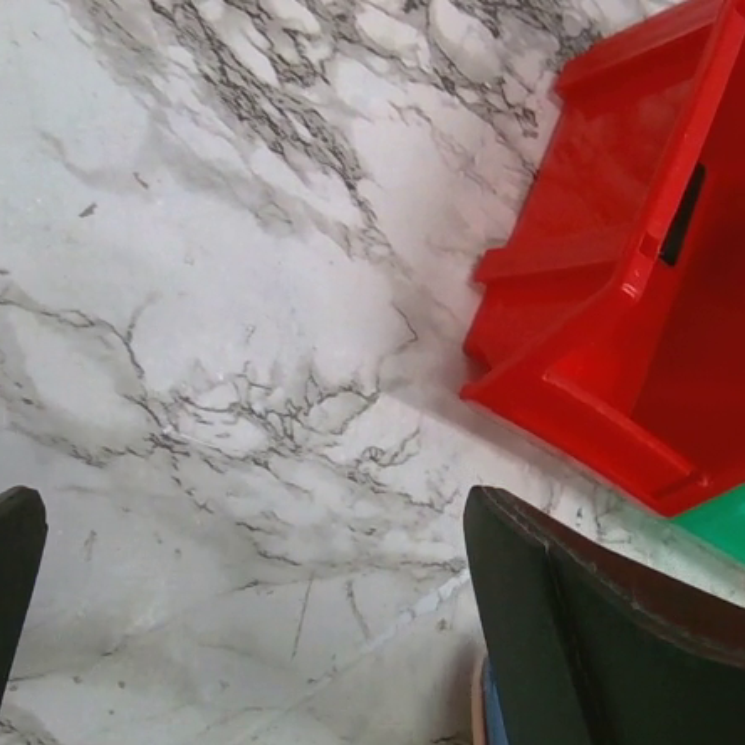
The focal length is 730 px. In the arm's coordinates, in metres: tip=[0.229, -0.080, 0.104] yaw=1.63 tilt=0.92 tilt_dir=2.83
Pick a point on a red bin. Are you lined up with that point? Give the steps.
Red bin: at (678, 277)
Going straight down, the gripper lands at: (138, 461)
Error right in the picture ≈ 0.254 m
Error up in the picture ≈ 0.075 m
Picture right, in the arm's axes = (cos(yaw), sin(yaw)) = (cos(1.63), sin(1.63)) = (-0.059, 0.998)
Picture up, in the arm's axes = (-sin(yaw), cos(yaw)) = (-0.998, -0.059)
Move = error right × picture right + error up × picture up = 0.254 × (-0.059, 0.998) + 0.075 × (-0.998, -0.059) = (-0.090, 0.249) m
Goal = tip + move = (0.229, -0.080) + (-0.090, 0.249) = (0.139, 0.169) m
Distance to move = √((-0.090)² + 0.249²) = 0.265 m
Lined up (within 0.02 m)? 0.265 ≥ 0.02, so no
